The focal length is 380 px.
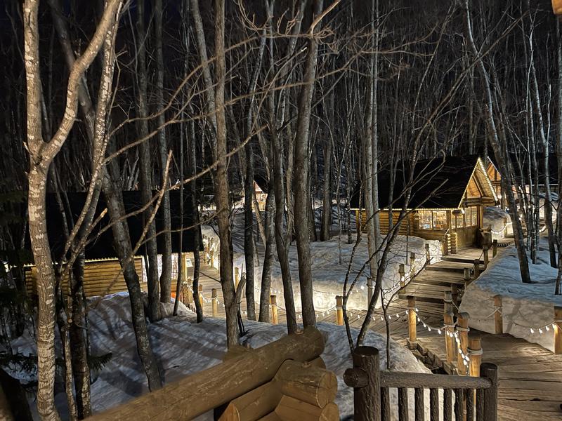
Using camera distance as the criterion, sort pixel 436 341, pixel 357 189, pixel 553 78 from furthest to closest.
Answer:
pixel 357 189
pixel 553 78
pixel 436 341

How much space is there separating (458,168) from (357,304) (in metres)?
9.86

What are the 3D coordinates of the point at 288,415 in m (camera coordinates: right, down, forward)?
(0.05, 1.32, 2.47)

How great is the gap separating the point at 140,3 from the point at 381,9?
908 cm

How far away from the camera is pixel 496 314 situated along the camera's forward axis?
950 cm

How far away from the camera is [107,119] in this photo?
4.08 meters

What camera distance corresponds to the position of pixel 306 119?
245 inches

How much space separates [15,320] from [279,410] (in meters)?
11.3

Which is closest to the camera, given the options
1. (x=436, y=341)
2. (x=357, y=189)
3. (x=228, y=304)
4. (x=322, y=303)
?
(x=228, y=304)

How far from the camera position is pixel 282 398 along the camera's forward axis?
2.54 meters

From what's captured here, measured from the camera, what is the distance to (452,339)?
25.4 ft

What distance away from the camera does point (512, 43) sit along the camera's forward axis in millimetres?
19391

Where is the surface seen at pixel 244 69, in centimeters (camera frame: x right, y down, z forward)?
(-103, -403, 1100)

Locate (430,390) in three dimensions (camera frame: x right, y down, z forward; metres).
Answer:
(1.21, 1.45, 3.09)

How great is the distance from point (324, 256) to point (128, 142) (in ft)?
37.5

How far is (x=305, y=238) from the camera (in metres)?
6.51

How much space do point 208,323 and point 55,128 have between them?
11.0 m

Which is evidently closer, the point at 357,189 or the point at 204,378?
the point at 204,378

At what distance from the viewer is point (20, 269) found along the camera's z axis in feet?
31.5

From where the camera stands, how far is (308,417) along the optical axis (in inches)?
94.0

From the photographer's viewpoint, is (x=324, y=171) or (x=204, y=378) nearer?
(x=204, y=378)

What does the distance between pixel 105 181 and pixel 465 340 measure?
23.0 feet

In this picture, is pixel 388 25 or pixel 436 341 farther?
pixel 388 25
